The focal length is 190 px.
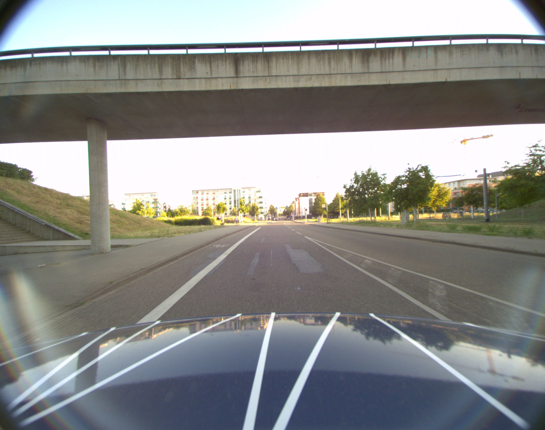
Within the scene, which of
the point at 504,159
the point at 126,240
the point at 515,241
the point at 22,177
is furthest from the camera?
the point at 504,159

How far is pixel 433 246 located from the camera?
366 inches

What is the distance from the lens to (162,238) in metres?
13.7

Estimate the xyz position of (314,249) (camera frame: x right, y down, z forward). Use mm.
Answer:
(1872, 1505, 8769)

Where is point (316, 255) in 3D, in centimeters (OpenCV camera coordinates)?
(171, 153, 766)

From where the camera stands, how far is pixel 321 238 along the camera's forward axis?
13.2 metres

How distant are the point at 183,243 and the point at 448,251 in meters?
12.9

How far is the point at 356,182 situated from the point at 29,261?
2955cm

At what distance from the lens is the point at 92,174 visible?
7.70 metres

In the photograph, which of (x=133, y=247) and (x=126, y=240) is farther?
(x=126, y=240)

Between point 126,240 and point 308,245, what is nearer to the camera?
point 308,245

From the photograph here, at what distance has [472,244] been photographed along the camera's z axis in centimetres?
898

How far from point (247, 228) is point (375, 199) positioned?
1660cm

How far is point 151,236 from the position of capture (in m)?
14.8

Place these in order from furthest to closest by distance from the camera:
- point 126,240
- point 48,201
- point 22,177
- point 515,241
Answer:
point 22,177 → point 48,201 → point 126,240 → point 515,241

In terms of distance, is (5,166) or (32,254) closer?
(32,254)

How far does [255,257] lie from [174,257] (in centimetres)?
314

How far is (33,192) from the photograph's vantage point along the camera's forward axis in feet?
55.1

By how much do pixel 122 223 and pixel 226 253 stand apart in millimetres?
17621

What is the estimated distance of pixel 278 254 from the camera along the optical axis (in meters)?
7.96

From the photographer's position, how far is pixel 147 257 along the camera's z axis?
757cm

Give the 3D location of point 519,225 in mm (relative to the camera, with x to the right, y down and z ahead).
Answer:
(22754, 793, 17703)

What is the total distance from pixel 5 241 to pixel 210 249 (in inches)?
477
